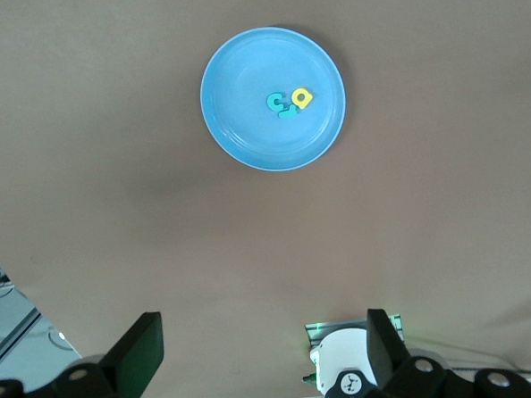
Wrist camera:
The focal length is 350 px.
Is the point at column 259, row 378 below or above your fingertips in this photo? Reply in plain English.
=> In the photo, the point at column 259, row 378 is below the fingertips.
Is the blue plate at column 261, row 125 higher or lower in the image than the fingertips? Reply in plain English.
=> In the image, the blue plate at column 261, row 125 appears higher than the fingertips.
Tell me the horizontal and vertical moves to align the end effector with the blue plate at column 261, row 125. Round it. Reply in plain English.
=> Go 0.03 m to the left and 0.12 m up.
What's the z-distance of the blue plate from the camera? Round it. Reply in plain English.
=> The camera is 0.50 m from the blue plate.
